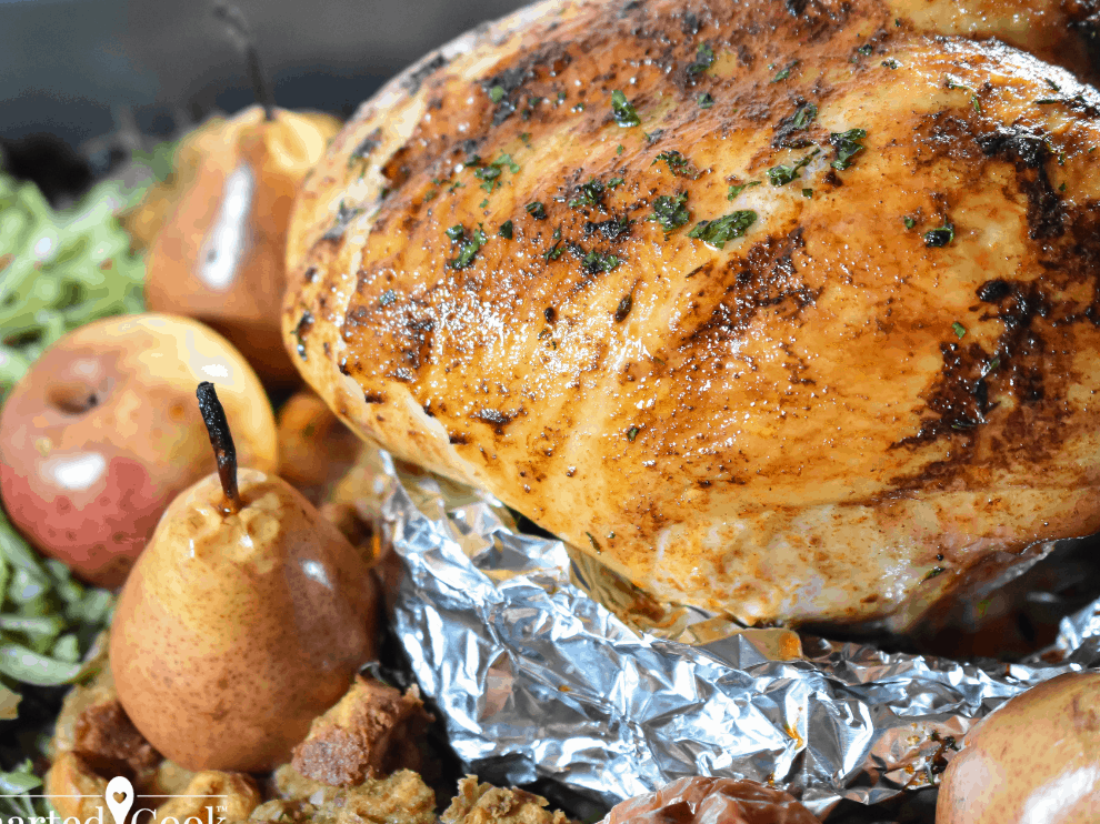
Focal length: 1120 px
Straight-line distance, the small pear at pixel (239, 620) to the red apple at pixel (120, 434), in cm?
~7.0 centimetres
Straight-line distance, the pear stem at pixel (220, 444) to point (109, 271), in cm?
~16.9 centimetres
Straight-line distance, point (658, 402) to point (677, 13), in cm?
~8.5 centimetres
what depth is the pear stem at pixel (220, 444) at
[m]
Its depth is about 0.206 metres.
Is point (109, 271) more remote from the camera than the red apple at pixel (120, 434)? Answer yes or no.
yes
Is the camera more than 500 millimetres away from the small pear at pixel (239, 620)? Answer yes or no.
no
